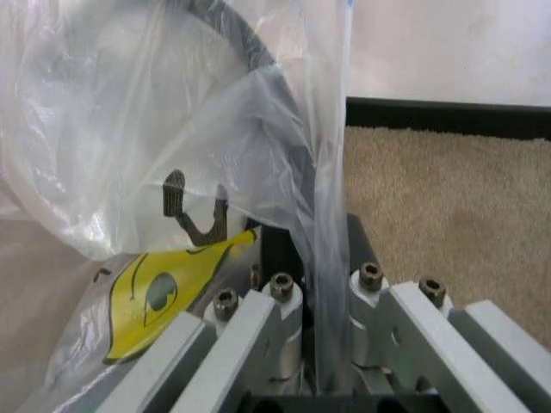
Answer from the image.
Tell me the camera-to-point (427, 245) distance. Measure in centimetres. 43.8
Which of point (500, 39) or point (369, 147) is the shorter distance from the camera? point (500, 39)
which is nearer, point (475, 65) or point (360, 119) point (475, 65)
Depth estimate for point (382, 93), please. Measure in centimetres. 50.6
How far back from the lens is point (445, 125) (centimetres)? 51.6
